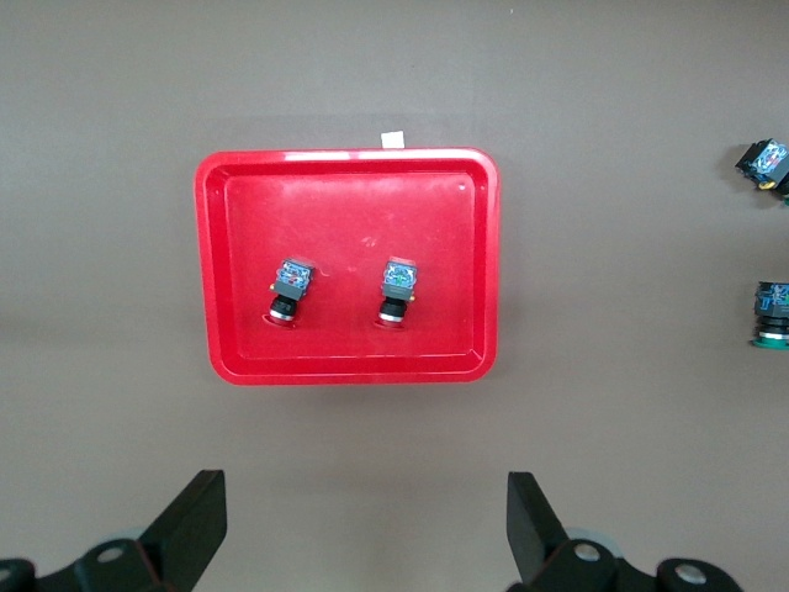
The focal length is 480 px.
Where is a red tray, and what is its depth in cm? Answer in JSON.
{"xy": [340, 210], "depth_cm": 54.6}
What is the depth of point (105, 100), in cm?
52.2
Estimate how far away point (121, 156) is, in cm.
53.3
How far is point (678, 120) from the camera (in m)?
0.53
